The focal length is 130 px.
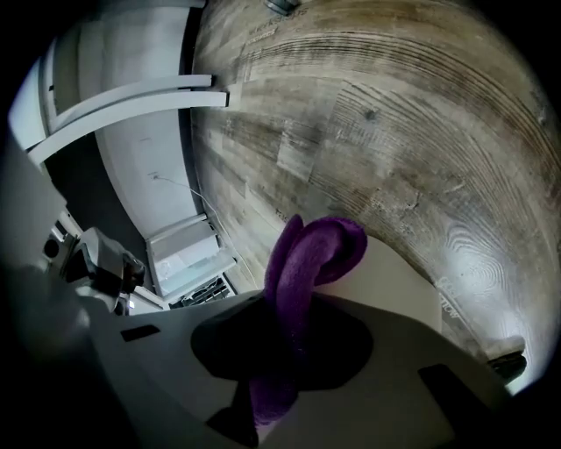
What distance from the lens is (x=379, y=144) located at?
0.143 metres

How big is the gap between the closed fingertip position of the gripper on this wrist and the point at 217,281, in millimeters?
2947

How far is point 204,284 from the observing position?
7.597 feet

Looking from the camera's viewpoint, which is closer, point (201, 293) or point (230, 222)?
point (230, 222)

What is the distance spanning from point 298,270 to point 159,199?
56.74 inches

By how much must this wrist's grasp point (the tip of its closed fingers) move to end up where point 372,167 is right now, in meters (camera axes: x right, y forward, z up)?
(0.140, 0.058, 0.138)

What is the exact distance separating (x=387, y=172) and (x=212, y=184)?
89.1cm

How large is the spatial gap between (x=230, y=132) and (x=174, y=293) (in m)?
1.113

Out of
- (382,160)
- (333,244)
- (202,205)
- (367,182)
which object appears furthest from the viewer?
(202,205)

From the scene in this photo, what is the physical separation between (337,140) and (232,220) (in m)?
0.656

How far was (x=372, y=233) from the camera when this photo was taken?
0.203m

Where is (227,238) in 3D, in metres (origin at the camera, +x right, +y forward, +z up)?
(-0.434, 1.003, -0.103)

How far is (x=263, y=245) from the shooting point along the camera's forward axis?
0.537m

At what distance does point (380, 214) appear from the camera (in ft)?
0.594

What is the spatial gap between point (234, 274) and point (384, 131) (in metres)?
1.722

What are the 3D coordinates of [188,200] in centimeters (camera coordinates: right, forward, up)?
(-95.1, 118.0, 26.1)

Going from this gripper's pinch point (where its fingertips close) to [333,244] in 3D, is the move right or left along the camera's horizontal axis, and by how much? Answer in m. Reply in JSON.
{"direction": "right", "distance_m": 0.044}

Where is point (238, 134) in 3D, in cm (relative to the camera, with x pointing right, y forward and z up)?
(-14.3, 37.5, 30.0)

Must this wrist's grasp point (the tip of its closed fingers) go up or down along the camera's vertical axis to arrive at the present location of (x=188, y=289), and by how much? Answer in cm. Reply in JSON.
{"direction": "down", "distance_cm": 43.6}

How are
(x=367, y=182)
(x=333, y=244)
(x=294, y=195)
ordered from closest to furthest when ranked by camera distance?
1. (x=333, y=244)
2. (x=367, y=182)
3. (x=294, y=195)

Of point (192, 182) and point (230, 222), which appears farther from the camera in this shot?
point (192, 182)

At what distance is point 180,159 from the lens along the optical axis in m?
0.884

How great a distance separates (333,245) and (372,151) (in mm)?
164

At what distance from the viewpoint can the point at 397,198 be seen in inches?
6.05

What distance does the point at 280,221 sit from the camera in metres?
0.383

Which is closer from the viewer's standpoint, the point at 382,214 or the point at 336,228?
the point at 336,228

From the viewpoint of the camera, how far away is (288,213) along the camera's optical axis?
34.5 cm
